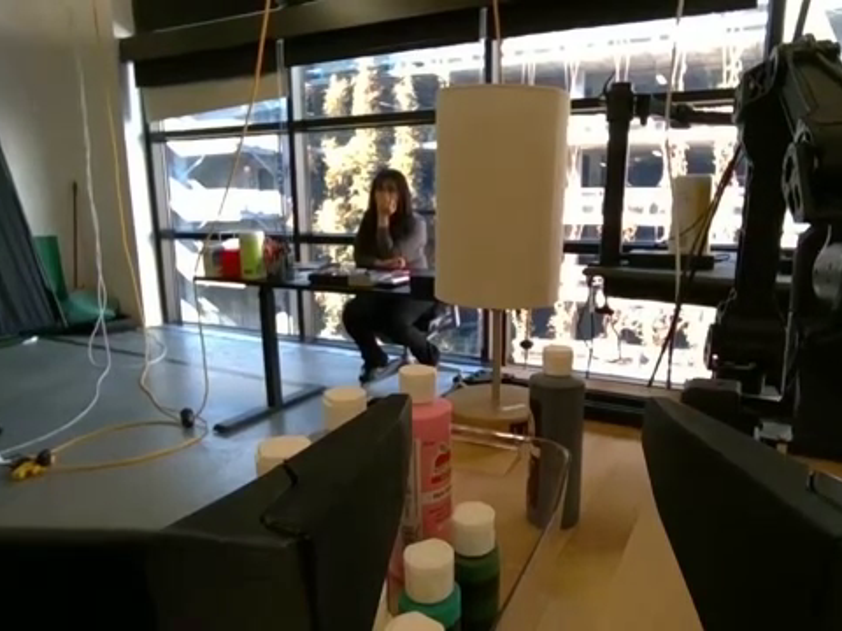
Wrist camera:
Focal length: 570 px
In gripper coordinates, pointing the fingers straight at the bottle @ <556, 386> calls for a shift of 0.059 m right and 0.162 m down.
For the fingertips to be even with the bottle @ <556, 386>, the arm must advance 0.340 m.
